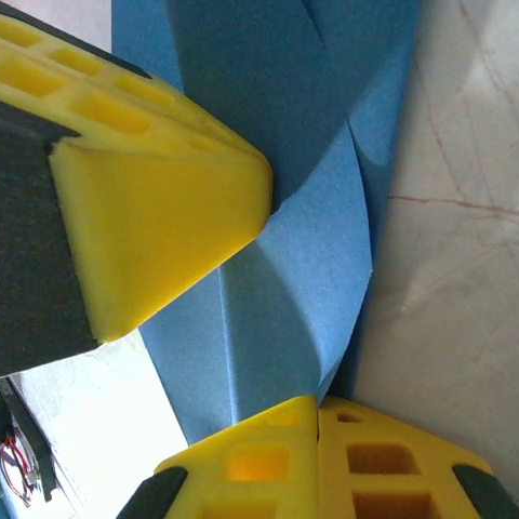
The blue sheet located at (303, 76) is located 70 mm from the end effector's fingertips.
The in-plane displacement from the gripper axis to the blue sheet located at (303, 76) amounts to 3 mm left and 69 mm up.
